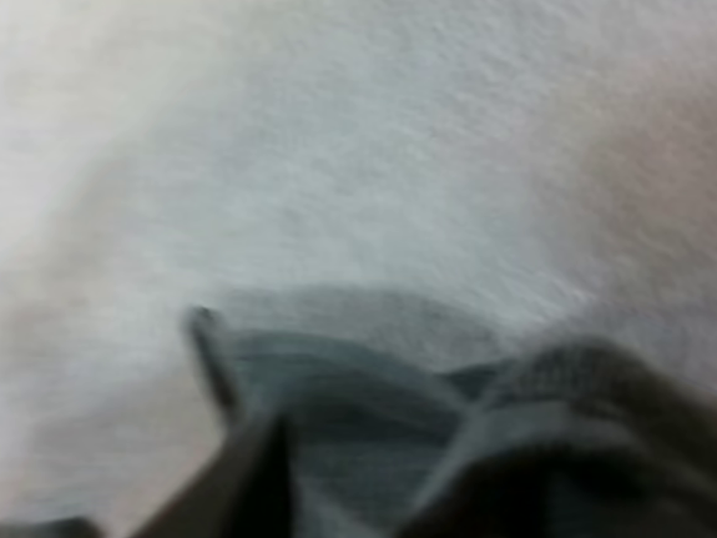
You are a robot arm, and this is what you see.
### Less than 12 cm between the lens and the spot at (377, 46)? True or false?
False.

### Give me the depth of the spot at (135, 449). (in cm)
Around 36.9 cm.

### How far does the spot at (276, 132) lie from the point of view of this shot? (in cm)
Around 29.0 cm.

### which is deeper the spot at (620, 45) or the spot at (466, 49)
The spot at (466, 49).

